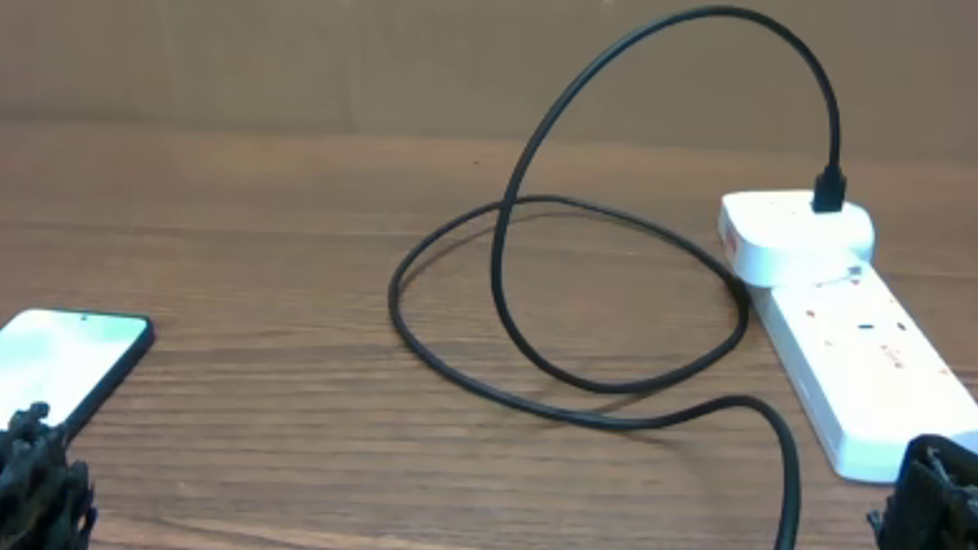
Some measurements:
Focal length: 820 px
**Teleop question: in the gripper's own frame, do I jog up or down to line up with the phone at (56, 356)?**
down

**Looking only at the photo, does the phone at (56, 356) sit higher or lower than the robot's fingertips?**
higher

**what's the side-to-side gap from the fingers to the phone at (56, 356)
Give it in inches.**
8.2 in left

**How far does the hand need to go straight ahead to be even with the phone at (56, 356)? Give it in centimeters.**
23.7 cm

